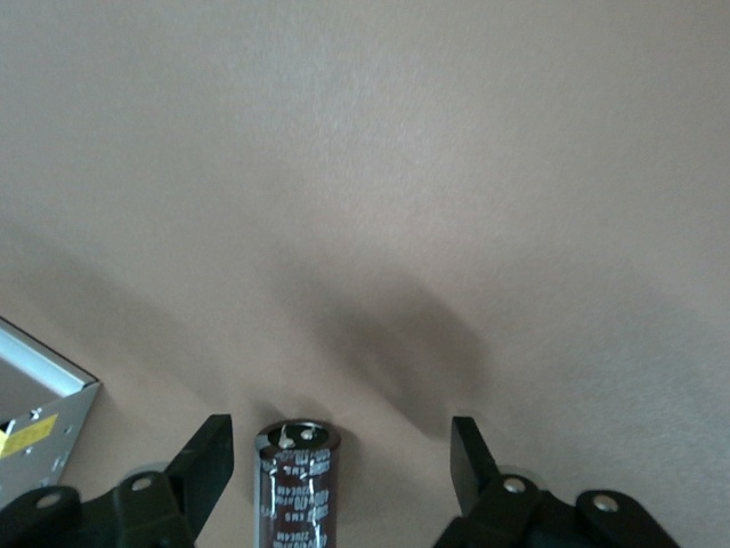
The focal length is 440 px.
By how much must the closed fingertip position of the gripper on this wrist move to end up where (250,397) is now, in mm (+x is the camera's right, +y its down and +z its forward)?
(-36, -16, 9)

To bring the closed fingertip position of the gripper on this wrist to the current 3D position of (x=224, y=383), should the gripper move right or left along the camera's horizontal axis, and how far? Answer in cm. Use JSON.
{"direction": "left", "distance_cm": 4.7}

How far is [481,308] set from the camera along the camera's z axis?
0.154m

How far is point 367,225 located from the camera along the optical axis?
158 millimetres

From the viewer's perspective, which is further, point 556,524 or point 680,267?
point 680,267

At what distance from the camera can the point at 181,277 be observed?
0.172 meters

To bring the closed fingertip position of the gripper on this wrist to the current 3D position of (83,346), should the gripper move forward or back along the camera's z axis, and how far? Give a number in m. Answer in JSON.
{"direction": "forward", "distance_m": 0.019}

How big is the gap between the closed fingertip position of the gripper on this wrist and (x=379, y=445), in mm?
14

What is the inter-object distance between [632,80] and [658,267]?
0.060m

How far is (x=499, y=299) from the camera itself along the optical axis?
153 mm

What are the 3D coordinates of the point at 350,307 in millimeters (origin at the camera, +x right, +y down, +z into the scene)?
(-7, 10, 162)

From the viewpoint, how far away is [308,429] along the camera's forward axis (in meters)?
0.162

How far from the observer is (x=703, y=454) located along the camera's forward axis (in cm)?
14.7

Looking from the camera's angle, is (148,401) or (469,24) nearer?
(469,24)

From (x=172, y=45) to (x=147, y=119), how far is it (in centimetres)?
2.9

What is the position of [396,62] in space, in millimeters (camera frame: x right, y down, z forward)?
(9, -74, 150)

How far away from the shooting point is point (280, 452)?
0.146m

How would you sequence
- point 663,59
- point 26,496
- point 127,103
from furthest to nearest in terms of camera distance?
point 127,103
point 663,59
point 26,496

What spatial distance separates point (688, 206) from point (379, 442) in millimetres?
132

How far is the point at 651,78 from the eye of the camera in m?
0.137

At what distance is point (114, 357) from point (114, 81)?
0.359ft

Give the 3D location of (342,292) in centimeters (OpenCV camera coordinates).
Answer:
(-0.9, 0.5, 16.2)

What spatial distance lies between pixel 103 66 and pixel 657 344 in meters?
0.224

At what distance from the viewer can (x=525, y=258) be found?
0.491 feet

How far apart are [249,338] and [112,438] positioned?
0.259 ft

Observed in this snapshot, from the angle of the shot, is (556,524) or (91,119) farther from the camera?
(91,119)

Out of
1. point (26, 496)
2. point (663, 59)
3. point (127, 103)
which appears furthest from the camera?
point (127, 103)
